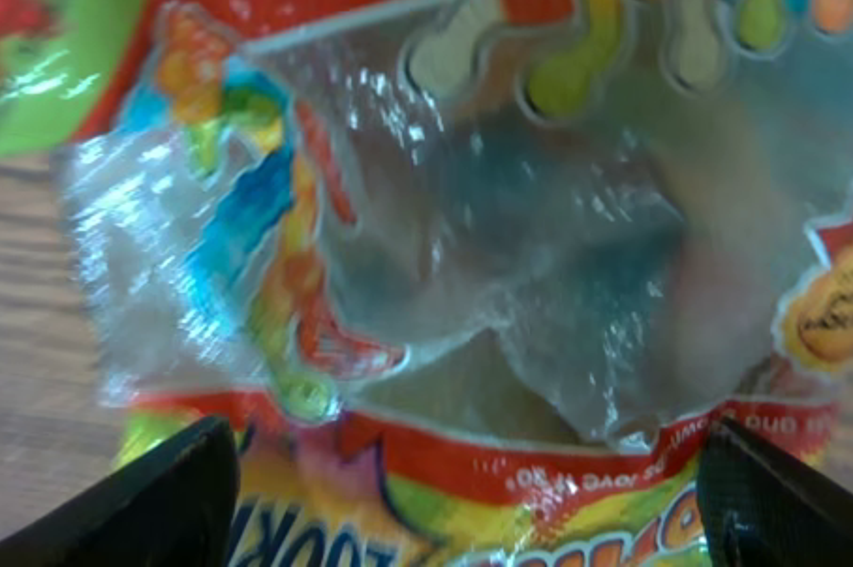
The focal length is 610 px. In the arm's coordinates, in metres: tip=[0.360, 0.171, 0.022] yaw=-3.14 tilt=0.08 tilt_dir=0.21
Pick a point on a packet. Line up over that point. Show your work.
Packet: at (472, 126)
Going straight down, the gripper lands at: (465, 425)
Offset right in the image ≈ 0.000 m
Offset up in the image ≈ 0.048 m
Image right, in the arm's axes = (cos(yaw), sin(yaw)) = (cos(-3.14), sin(-3.14)) = (-1.000, -0.002)
Image up, in the arm's axes = (-sin(yaw), cos(yaw)) = (0.002, -1.000)
Move = offset right · image right + offset up · image up = 0.000 · (-1.000, -0.002) + 0.048 · (0.002, -1.000) = (0.000, -0.048) m
Target = tip + move = (0.360, 0.171) + (0.000, -0.048) = (0.360, 0.123) m
Length of the move = √(0.000² + (-0.048)²) = 0.048 m
Lined up before moving (within 0.02 m)? 0.048 ≥ 0.02, so no
